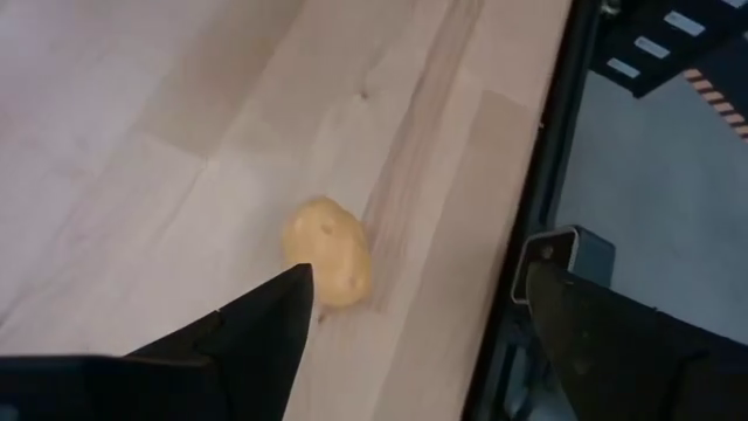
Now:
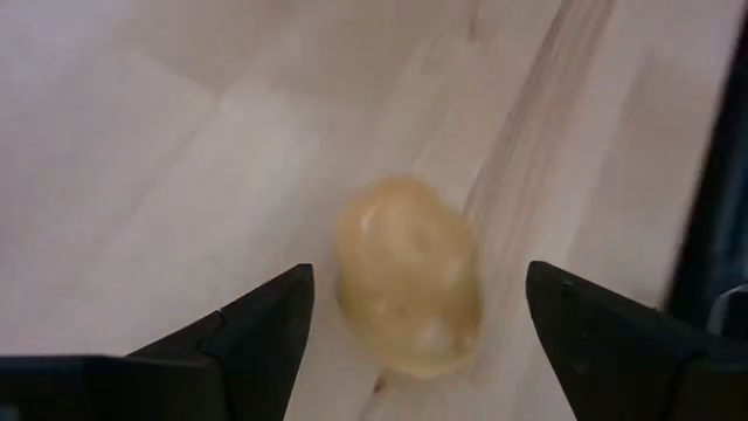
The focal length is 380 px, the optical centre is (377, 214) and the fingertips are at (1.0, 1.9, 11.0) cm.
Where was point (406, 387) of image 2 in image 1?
[336, 317]
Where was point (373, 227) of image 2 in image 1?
[300, 228]
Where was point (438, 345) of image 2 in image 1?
[343, 285]
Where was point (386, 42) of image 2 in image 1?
[307, 107]
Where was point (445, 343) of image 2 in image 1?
[348, 284]
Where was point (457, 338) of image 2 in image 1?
[353, 279]
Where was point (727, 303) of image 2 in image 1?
[525, 248]
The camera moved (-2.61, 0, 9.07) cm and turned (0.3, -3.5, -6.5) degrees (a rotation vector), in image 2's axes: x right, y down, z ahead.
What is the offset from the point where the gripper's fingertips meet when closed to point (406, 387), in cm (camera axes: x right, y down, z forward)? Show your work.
Match in image 1: (336, 317)
Lens distortion: small
Without the rotation = (336, 317) rotated by (-0.3, 3.5, 6.5) degrees = (348, 315)
Disparity in y = 315 - 387 = -72 px
Pixels from centre = 315 - 214 = 101 px
Depth = (focal length * move down - pixels from centre * move ahead) / disparity = (380 * 0 - 101 * 9.07) / (-72) = (0 - 916.07) / (-72) = -916.07 / (-72) = 12.7 cm
Right of the camera = (x - centre x) * depth / focal length = (406 - 377) * 12.7 / 380 = 1.0 cm
Down from the camera = (y - centre y) * depth / focal length = (387 - 214) * 12.7 / 380 = 5.8 cm
From the fingertips = (right, down, depth) - fingertips = (1.0, 5.8, 12.7) - (1.0, 1.9, 11.0) = (0.0, 3.9, 1.7) cm
If I closed now, would that point be between the fingertips? no
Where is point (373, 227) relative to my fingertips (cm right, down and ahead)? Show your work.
Match in image 1: (300, 228)
Lens distortion: small
Without the rotation = (300, 228) rotated by (-0.3, 3.5, 6.5) degrees = (323, 222)
Disparity in x = 323 - 373 = -50 px
Pixels from centre = 323 - 377 = -54 px
Depth = (focal length * move right - pixels from centre * move ahead) / disparity = (380 * (-2.61) - (-54) * 9.07) / (-50) = (-991.8 - (-489.78)) / (-50) = -502.02 / (-50) = 10.0 cm
Right of the camera = (x - centre x) * depth / focal length = (373 - 377) * 10.0 / 380 = -0.1 cm
Down from the camera = (y - centre y) * depth / focal length = (227 - 214) * 10.0 / 380 = 0.3 cm
From the fingertips = (right, down, depth) - fingertips = (-0.1, 0.3, 10.0) - (1.0, 1.9, 11.0) = (-1.1, -1.6, -1.0) cm
If I closed now, would that point be between the fingertips? maybe
